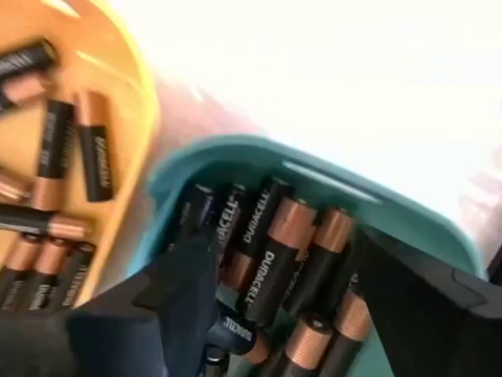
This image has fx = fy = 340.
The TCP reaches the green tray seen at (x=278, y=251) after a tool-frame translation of 0.002 m left, 0.011 m down and 0.015 m forward.
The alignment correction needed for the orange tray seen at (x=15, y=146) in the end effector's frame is 0.106 m left and 0.024 m up.
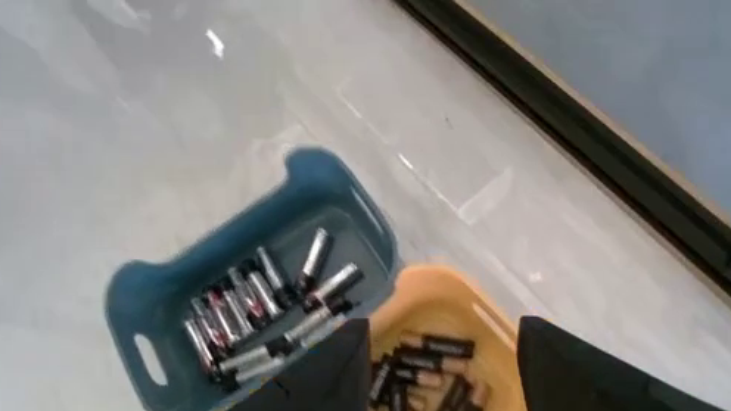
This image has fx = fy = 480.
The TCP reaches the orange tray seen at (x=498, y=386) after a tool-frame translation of 0.045 m right, 0.101 m down and 0.129 m forward.
